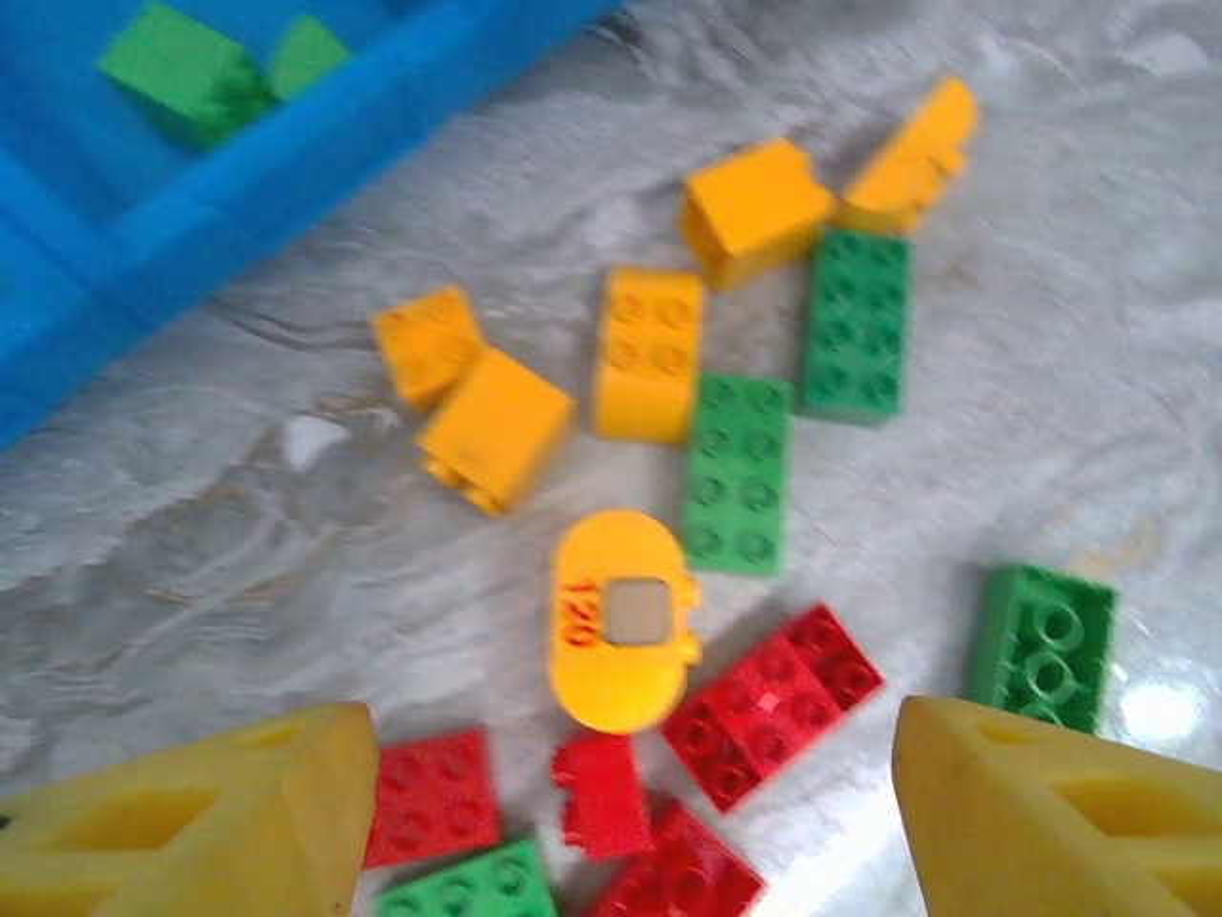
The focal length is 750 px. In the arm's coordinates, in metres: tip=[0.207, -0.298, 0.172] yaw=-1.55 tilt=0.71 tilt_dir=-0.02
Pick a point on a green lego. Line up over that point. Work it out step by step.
Green lego: pixel (1045, 629)
Spot straight below the gripper: (618, 697)
Gap right in the picture ≈ 0.134 m
Gap up in the picture ≈ 0.018 m
Picture right, in the arm's axes = (cos(yaw), sin(yaw)) = (cos(-1.55), sin(-1.55)) = (0.021, -1.000)
Picture up, in the arm's axes = (-sin(yaw), cos(yaw)) = (1.000, 0.021)
Move = gap right * picture right + gap up * picture up = 0.134 * (0.021, -1.000) + 0.018 * (1.000, 0.021) = (0.021, -0.134) m
New position = tip + move = (0.207, -0.298) + (0.021, -0.134) = (0.228, -0.432) m
Distance to move = sqrt(0.021^2 + (-0.134)^2) = 0.136 m
Lined up before the move (within 0.02 m)? 0.136 >= 0.02, so no
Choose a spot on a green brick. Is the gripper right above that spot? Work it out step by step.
Green brick: pixel (739, 428)
Spot straight below the gripper: (618, 697)
Gap right in the picture ≈ 0.040 m
Gap up in the picture ≈ 0.081 m
Picture right, in the arm's axes = (cos(yaw), sin(yaw)) = (cos(-1.55), sin(-1.55)) = (0.021, -1.000)
Picture up, in the arm's axes = (-sin(yaw), cos(yaw)) = (1.000, 0.021)
Move = gap right * picture right + gap up * picture up = 0.040 * (0.021, -1.000) + 0.081 * (1.000, 0.021) = (0.082, -0.038) m
New position = tip + move = (0.207, -0.298) + (0.082, -0.038) = (0.289, -0.336) m
Distance to move = sqrt(0.082^2 + (-0.038)^2) = 0.090 m
Lined up (within 0.02 m)? 0.090 >= 0.02, so no
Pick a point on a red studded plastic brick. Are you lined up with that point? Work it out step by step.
Red studded plastic brick: pixel (434, 803)
Spot straight below the gripper: (618, 697)
Gap right in the picture ≈ -0.054 m
Gap up in the picture ≈ -0.031 m
Picture right, in the arm's axes = (cos(yaw), sin(yaw)) = (cos(-1.55), sin(-1.55)) = (0.021, -1.000)
Picture up, in the arm's axes = (-sin(yaw), cos(yaw)) = (1.000, 0.021)
Move = gap right * picture right + gap up * picture up = -0.054 * (0.021, -1.000) + (-0.031) * (1.000, 0.021) = (-0.032, 0.053) m
New position = tip + move = (0.207, -0.298) + (-0.032, 0.053) = (0.175, -0.245) m
Distance to move = sqrt((-0.032)^2 + 0.053^2) = 0.062 m
Lined up (within 0.02 m)? 0.062 >= 0.02, so no
